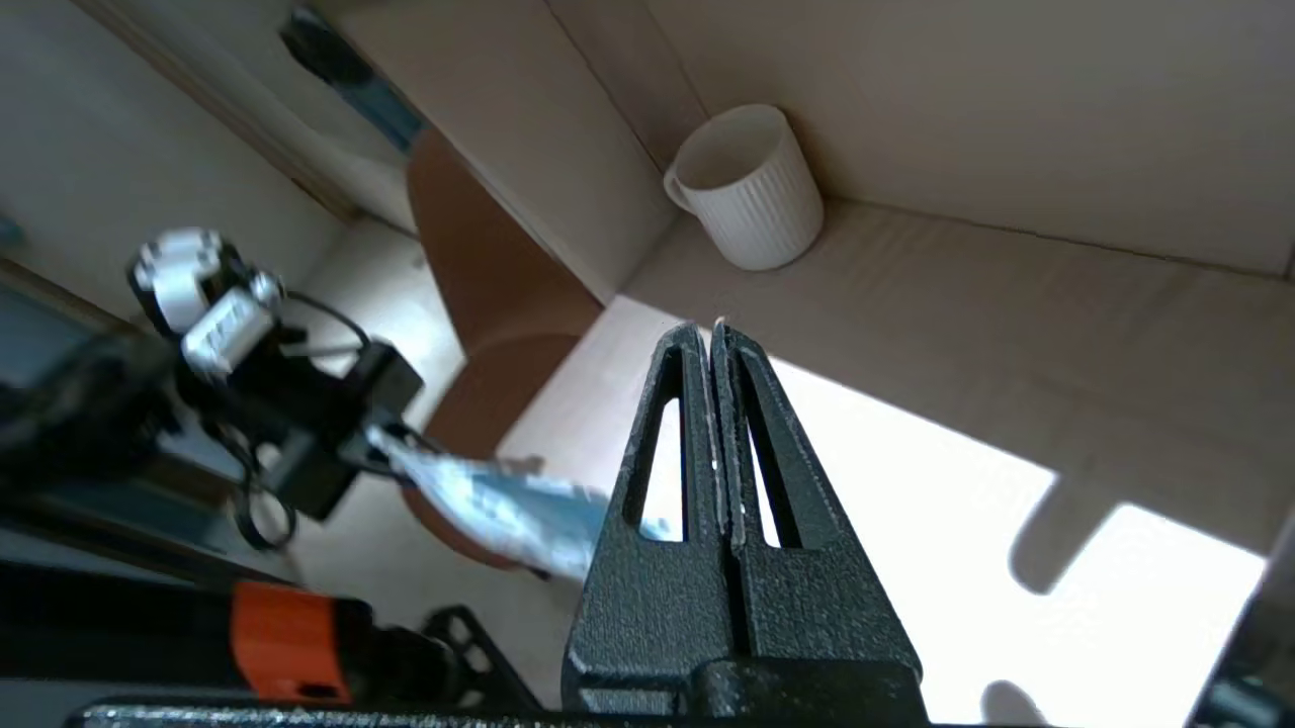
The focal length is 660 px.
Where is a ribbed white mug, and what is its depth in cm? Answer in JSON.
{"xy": [749, 191], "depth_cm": 47.5}
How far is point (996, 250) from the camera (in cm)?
45.3
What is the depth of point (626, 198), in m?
0.584
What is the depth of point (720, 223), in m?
0.506
